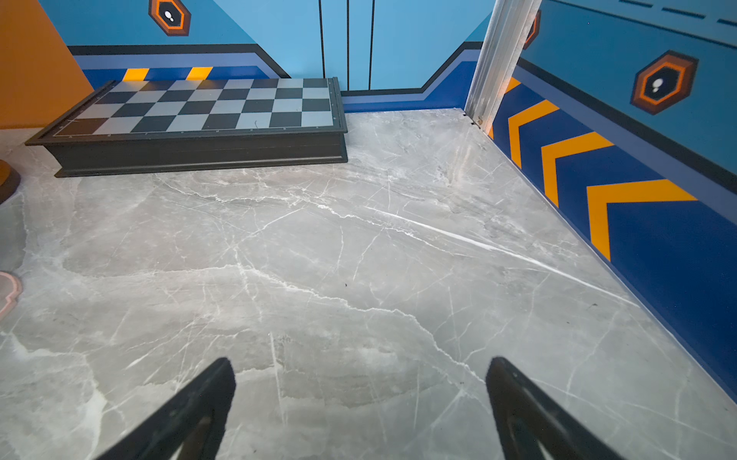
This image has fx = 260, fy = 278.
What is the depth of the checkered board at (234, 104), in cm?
30.3
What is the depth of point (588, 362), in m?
0.17
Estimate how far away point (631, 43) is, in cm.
24.8
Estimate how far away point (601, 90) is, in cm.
27.7
